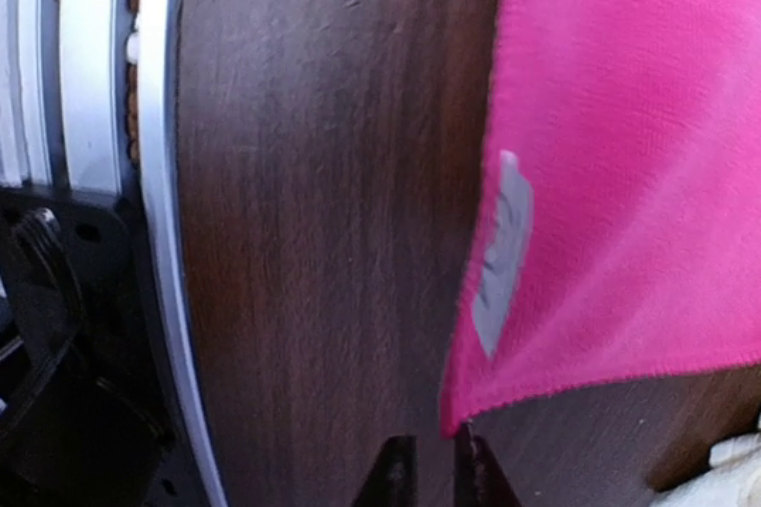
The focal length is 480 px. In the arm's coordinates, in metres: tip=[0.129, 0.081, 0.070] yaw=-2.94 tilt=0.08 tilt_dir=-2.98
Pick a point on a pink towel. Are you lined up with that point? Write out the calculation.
Pink towel: pixel (683, 96)
Where the gripper would land: (419, 291)
Error right in the image ≈ 0.080 m
Error up in the image ≈ 0.063 m
Image right, in the arm's axes = (cos(yaw), sin(yaw)) = (cos(-2.94), sin(-2.94)) = (-0.980, -0.200)
Image up, in the arm's axes = (-sin(yaw), cos(yaw)) = (0.200, -0.980)
Move = error right · image right + error up · image up = 0.080 · (-0.980, -0.200) + 0.063 · (0.200, -0.980) = (-0.066, -0.078) m
Goal = tip + move = (0.129, 0.081) + (-0.066, -0.078) = (0.063, 0.003) m
Distance to move = √((-0.066)² + (-0.078)²) = 0.102 m
Lined up (within 0.02 m)? 0.102 ≥ 0.02, so no
